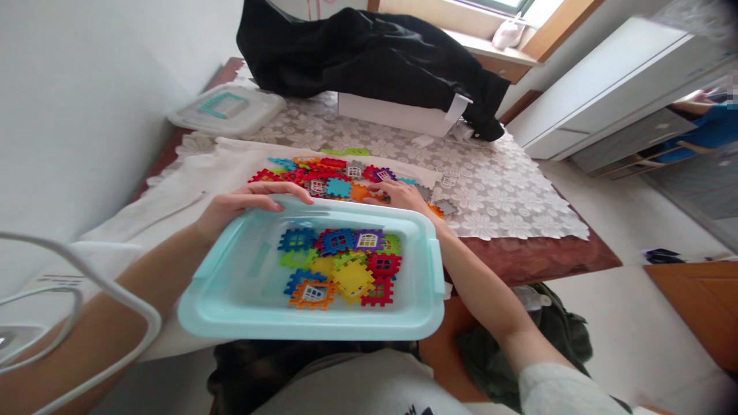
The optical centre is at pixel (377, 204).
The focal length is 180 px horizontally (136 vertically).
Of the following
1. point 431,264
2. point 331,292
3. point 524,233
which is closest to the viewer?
point 431,264

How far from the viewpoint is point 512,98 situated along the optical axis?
186.8 cm

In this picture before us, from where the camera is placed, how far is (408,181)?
45.2cm

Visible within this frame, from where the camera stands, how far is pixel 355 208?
0.815 feet

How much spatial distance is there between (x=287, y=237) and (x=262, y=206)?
0.416 ft

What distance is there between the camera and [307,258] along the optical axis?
0.29 meters

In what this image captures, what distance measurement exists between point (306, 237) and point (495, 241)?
1.309 ft

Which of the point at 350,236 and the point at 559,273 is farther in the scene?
the point at 559,273

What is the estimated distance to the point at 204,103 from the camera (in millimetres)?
425

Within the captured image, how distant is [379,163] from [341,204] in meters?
0.25

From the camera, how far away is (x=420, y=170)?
46.3 centimetres

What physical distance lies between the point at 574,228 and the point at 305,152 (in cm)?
73.5

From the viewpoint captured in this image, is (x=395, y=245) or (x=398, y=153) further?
(x=398, y=153)

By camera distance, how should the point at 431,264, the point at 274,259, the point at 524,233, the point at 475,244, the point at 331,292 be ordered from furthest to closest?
the point at 524,233 > the point at 475,244 > the point at 274,259 > the point at 331,292 > the point at 431,264

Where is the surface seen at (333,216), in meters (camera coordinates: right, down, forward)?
(-0.064, 0.023, 0.263)

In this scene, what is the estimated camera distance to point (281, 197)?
231 mm

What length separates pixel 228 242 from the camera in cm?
18.1

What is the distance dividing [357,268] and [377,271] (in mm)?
35

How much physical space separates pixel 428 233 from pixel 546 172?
9.814 feet

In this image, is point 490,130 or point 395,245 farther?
point 490,130

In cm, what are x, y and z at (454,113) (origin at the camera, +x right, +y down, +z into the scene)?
(19.5, -30.7, 46.7)

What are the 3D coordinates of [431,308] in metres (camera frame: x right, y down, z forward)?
(0.056, 0.145, 0.191)

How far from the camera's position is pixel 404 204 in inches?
12.62
